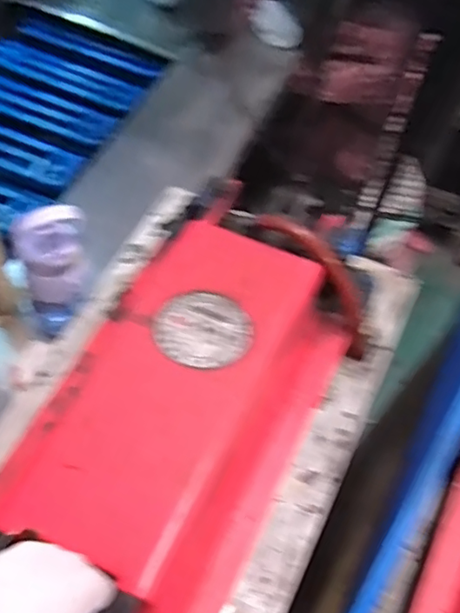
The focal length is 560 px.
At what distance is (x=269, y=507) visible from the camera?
588mm

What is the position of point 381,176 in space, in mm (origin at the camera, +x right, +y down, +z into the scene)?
(407, -321, 1707)

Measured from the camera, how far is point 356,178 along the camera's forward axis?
171.5 centimetres

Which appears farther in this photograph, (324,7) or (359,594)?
(324,7)

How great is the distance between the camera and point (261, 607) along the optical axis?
0.549m

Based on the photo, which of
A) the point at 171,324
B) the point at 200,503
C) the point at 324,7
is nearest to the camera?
the point at 200,503

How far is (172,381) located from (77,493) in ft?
0.486

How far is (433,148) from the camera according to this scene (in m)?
1.999

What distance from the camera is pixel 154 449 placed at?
514 mm

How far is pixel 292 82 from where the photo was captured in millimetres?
1623

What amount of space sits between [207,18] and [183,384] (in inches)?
49.23

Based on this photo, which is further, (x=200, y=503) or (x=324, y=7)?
(x=324, y=7)

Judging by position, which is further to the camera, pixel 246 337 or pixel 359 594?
pixel 246 337

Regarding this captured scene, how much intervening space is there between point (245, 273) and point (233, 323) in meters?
0.071

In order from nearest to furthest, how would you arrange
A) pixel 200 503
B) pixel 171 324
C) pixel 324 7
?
pixel 200 503 < pixel 171 324 < pixel 324 7

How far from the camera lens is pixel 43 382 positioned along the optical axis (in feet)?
2.293

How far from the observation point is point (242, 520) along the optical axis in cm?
54.8

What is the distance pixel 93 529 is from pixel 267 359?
0.823 feet

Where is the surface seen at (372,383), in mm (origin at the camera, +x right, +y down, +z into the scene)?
(186, 109, 745)

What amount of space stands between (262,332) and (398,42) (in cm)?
117.8

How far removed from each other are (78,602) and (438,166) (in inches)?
75.48

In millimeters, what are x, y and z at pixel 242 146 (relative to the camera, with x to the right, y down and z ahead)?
(19, -299, 1256)

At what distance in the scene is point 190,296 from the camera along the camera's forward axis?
631 millimetres
